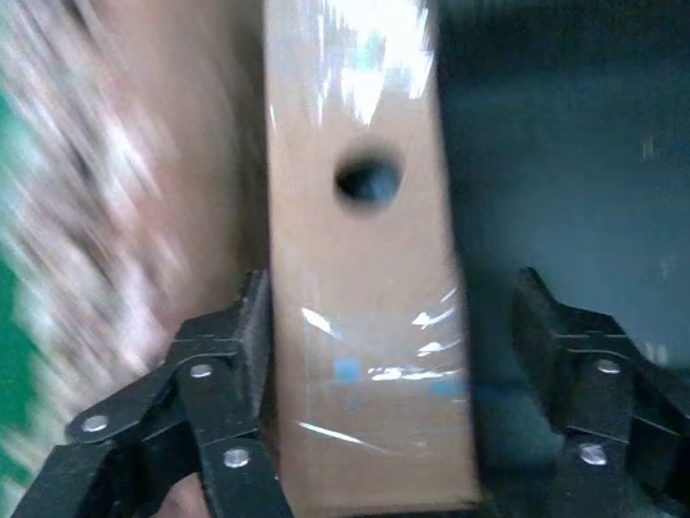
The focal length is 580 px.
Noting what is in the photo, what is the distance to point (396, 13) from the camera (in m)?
0.173

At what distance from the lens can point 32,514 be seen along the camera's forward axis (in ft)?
0.279

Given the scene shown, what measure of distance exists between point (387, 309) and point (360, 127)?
5.4 cm

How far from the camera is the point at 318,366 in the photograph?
15.9cm

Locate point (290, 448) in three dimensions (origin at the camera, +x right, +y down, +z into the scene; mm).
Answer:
(-15, 52, 156)

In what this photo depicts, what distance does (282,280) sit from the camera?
0.165 meters

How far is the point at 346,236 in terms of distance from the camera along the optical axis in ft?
0.540

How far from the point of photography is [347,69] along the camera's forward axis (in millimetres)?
173

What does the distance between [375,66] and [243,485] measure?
12.6 cm

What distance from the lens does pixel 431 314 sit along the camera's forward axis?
0.515 ft

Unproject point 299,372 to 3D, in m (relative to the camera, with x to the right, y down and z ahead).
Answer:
(-0.012, 0.032, 0.159)

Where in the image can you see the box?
(363, 269)

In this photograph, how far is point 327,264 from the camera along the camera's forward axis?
0.537 feet
